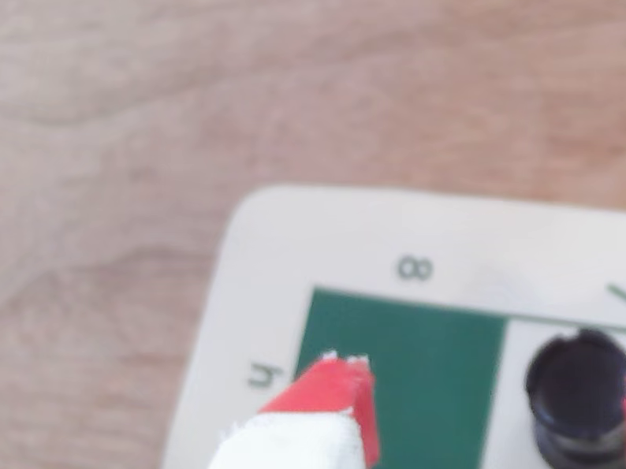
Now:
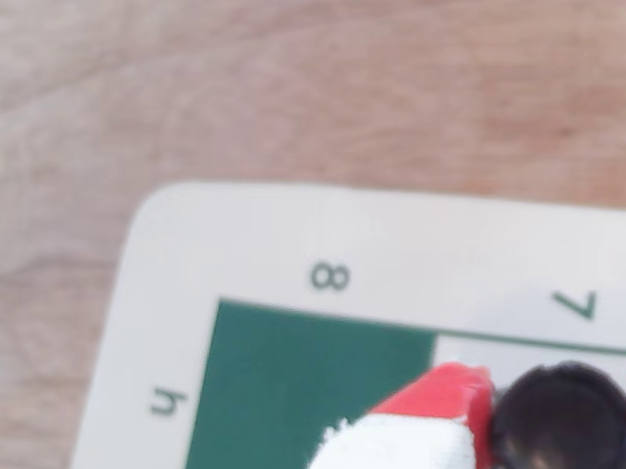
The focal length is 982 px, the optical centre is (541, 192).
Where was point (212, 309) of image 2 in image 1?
[307, 295]
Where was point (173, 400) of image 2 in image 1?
[269, 374]
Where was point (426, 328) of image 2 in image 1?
[500, 313]
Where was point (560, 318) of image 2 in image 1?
[614, 306]
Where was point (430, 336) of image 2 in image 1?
[503, 320]
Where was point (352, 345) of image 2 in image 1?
[433, 327]
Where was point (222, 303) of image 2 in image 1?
[317, 291]
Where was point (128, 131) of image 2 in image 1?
[225, 139]
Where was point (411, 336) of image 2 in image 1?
[487, 320]
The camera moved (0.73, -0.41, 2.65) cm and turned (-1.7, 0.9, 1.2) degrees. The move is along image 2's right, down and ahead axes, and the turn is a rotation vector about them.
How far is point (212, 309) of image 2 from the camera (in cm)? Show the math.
Match in image 1: (307, 295)
Lens distortion: too large to triangulate
Depth by eye ≈ 14.9 cm
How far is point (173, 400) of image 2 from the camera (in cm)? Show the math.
Match in image 1: (269, 374)
Lens distortion: too large to triangulate
Depth by eye ≈ 14.4 cm
